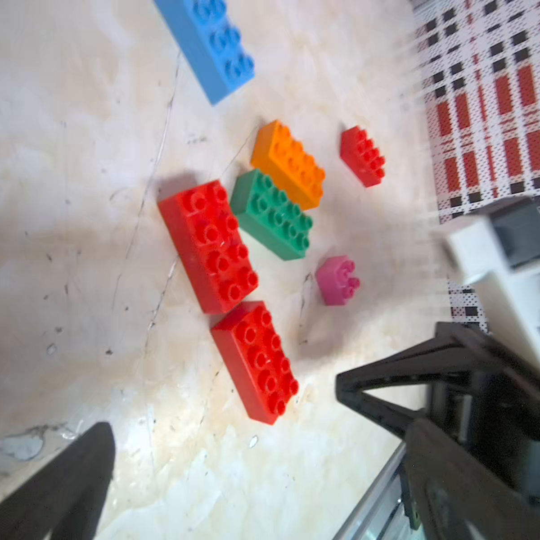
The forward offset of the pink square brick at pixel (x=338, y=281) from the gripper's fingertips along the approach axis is 162 mm.
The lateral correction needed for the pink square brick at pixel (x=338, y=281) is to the right.
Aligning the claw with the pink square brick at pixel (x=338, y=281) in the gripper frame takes 67 mm to the right and 38 mm down.
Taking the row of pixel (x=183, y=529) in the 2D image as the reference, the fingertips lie above it.
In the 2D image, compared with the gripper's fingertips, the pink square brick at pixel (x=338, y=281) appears higher.
